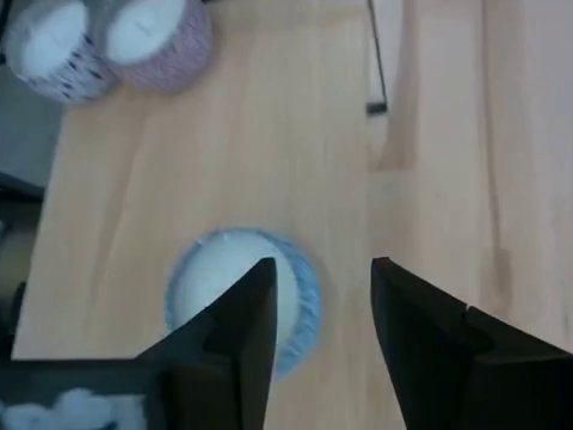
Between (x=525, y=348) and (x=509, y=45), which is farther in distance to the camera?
(x=509, y=45)

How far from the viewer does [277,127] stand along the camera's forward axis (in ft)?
0.670

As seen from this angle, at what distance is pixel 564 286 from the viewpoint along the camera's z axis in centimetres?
26.8

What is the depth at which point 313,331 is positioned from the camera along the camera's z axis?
0.493 ft

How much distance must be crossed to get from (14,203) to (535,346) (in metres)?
0.857

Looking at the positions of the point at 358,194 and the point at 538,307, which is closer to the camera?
the point at 358,194

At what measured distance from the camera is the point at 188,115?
0.225 meters

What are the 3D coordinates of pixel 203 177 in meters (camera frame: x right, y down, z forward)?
(-0.044, -0.020, 0.211)

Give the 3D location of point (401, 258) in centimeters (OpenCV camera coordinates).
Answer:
(9.2, 3.5, 30.8)

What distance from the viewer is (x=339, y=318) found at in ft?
0.557

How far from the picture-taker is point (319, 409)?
0.536ft

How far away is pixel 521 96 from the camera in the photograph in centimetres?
30.9

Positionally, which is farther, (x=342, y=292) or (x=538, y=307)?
(x=538, y=307)

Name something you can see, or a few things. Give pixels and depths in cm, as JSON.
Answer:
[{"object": "blue-wrapped candle", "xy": [211, 270], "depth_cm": 15.1}]

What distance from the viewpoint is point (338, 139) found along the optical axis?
0.191 metres

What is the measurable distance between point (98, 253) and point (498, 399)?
21.5 centimetres

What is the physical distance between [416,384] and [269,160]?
0.143 m

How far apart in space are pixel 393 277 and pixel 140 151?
18.5cm
